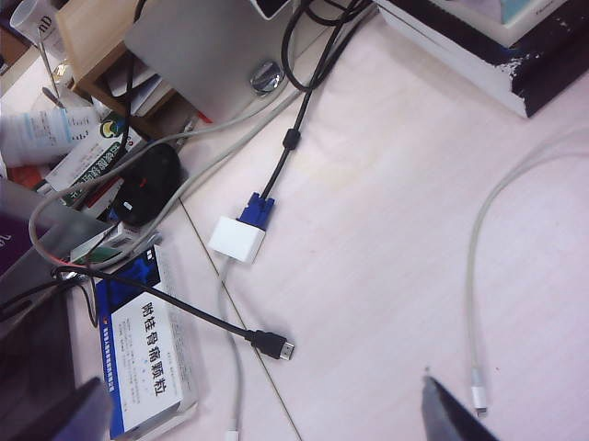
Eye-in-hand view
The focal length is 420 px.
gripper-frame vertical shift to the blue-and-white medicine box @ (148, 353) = 252 millimetres down
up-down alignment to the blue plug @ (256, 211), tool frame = 131 millimetres down
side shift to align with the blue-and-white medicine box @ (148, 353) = 153 millimetres to the left
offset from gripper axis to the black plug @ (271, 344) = 21 millimetres to the left and 206 millimetres down
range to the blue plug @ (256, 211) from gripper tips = 363 millimetres
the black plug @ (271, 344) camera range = 384 millimetres
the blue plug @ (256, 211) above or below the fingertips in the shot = above
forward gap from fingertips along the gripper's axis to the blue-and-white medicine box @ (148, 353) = 250 millimetres
